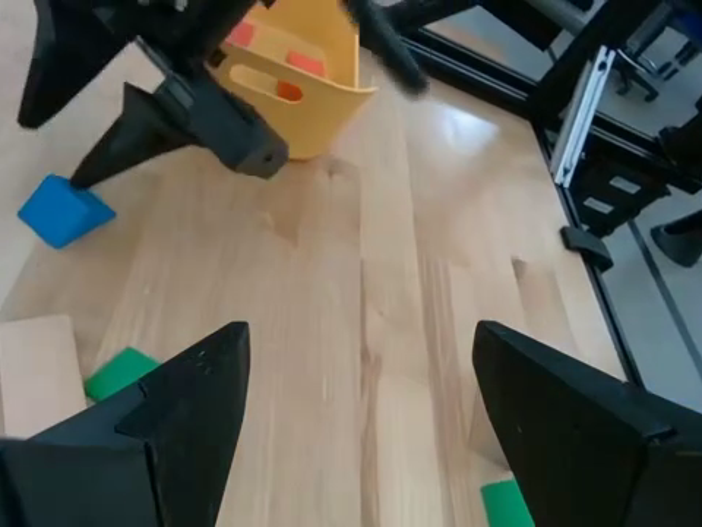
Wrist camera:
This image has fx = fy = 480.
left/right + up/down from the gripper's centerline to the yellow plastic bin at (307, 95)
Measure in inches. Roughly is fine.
1 inch left, 2 inches up

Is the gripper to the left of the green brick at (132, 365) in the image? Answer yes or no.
no

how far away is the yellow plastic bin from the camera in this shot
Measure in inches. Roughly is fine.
12 inches

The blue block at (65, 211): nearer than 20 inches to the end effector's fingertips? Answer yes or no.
yes

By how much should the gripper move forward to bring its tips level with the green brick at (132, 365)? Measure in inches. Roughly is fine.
4 inches

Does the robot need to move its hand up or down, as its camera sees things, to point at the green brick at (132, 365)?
down

